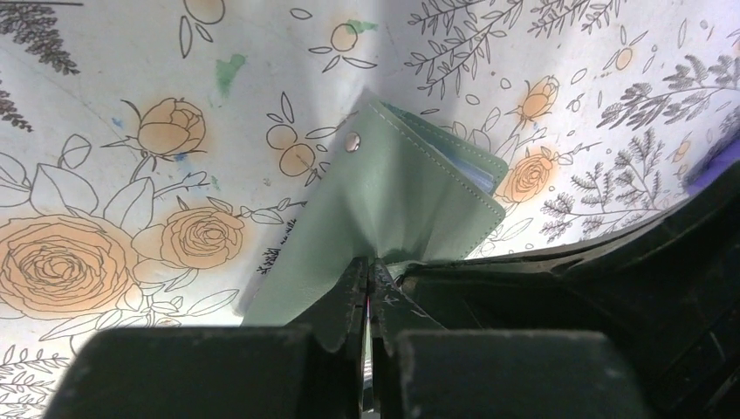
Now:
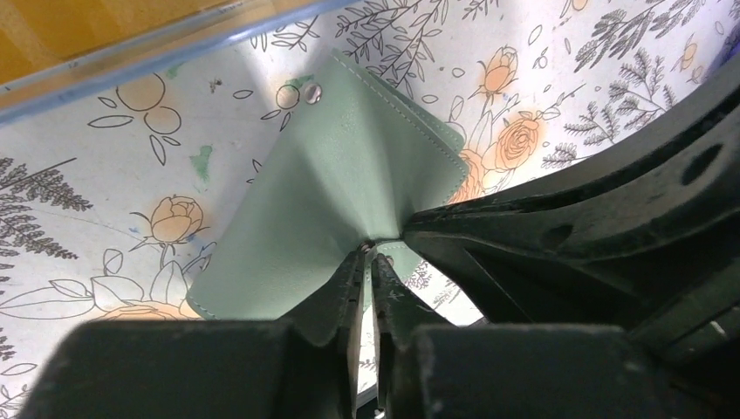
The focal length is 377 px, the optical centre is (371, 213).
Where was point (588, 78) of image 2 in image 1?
[604, 138]
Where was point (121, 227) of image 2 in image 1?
[104, 113]
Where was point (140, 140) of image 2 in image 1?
[169, 17]
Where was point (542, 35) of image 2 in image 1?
[584, 79]
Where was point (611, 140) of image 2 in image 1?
[602, 206]
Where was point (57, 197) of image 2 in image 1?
[37, 44]
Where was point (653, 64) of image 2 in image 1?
[655, 146]
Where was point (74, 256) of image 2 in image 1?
[28, 127]
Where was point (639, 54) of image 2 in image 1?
[648, 133]
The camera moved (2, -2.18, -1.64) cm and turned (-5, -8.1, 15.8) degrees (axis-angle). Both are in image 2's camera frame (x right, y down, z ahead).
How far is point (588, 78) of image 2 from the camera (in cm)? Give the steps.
Same point in image 1: (604, 138)
Lens distortion: small
Without the rotation = (604, 138) rotated by (5, 8.1, -15.8) degrees = (654, 16)
Disparity in x = 654 - 588 = 66 px
Pixels from centre = 654 - 371 = 283 px
Depth = (focal length * move right - pixels from centre * move ahead) / disparity = (377 * 2 - 283 * (-1.64)) / 66 = (754 - (-464.12)) / 66 = 1218.12 / 66 = 18.5 cm
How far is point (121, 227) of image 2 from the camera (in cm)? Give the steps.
Same point in image 1: (104, 113)
Lens distortion: small
Without the rotation = (104, 113) rotated by (5, 8.1, -15.8) degrees = (153, 153)
Disparity in y = 153 - 227 = -74 px
Pixels from centre = 153 - 213 = -60 px
Depth = (focal length * move down - pixels from centre * move ahead) / disparity = (377 * (-2.18) - (-60) * (-1.64)) / (-74) = (-821.86 - 98.4) / (-74) = -920.26 / (-74) = 12.4 cm
